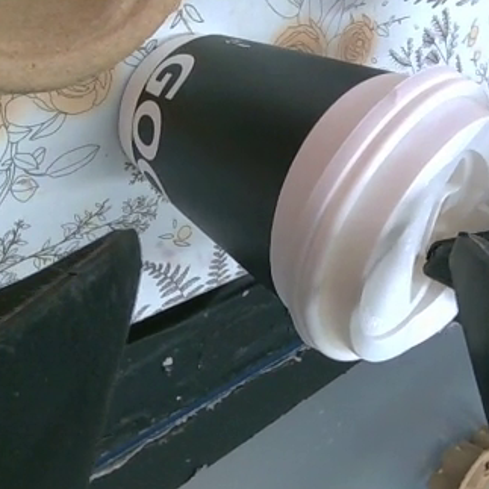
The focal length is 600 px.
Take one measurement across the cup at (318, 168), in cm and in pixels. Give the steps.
True size ≈ 7.2 cm
Edge pixels: (231, 253), (416, 74)
Size in pixels = sqrt((416 - 231)^2 + (253 - 74)^2) = 257 px
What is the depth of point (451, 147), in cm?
14.6
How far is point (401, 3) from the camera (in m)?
0.314
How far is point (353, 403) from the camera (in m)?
0.472
